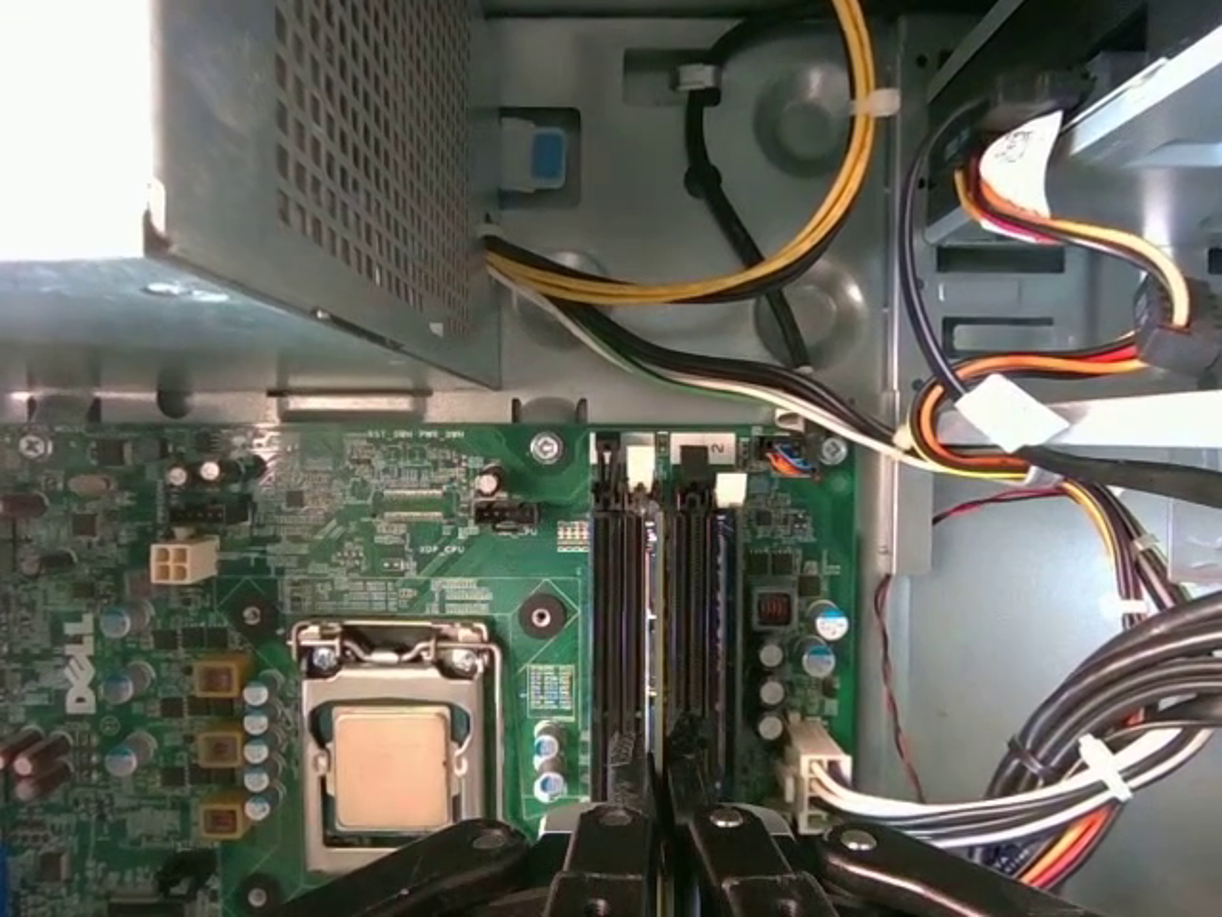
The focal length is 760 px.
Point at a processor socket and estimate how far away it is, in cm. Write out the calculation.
Position in the image: (392, 767)
Opposite edges: (392, 705), (392, 831)
Apparent size = 831 - 705 = 126 px
Actual size ≈ 3.3 cm
Distance = focal length * actual size / apparent size = 760 * 3.3 / 126 = 19.9 cm
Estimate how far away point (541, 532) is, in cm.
19.3
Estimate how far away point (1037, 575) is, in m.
0.208
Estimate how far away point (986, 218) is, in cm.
14.0
